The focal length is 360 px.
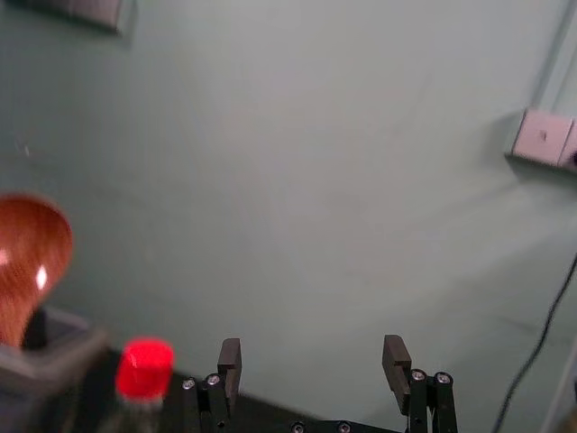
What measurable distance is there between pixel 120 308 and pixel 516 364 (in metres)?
0.878

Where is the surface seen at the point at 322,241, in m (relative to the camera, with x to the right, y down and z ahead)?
(0.072, 0.050, 0.745)

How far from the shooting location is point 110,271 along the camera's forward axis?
2.603ft

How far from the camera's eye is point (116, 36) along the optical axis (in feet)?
2.342

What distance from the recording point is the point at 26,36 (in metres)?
0.728

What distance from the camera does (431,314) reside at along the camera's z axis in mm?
749

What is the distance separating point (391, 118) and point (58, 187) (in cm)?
72.3

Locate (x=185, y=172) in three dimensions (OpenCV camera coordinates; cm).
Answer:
(-21.6, -9.4, 74.5)

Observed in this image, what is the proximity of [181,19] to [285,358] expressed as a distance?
0.744 metres

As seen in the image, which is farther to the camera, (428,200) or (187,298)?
(187,298)

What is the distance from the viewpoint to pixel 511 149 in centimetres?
65.9

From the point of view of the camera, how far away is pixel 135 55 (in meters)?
0.716

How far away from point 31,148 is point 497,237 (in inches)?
39.37

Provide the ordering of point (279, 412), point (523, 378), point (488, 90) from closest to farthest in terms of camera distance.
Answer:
point (279, 412) → point (488, 90) → point (523, 378)

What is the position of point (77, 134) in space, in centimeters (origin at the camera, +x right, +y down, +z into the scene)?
(-44.7, -17.6, 75.0)

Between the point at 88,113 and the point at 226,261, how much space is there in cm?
42.6

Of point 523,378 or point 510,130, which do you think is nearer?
point 510,130

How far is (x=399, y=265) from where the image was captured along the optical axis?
74.0 cm

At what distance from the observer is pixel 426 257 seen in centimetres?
73.2

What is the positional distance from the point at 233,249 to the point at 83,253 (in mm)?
345

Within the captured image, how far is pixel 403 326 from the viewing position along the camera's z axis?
0.758 m

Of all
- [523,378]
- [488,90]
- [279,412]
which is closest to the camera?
[279,412]

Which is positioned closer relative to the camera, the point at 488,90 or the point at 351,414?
the point at 488,90
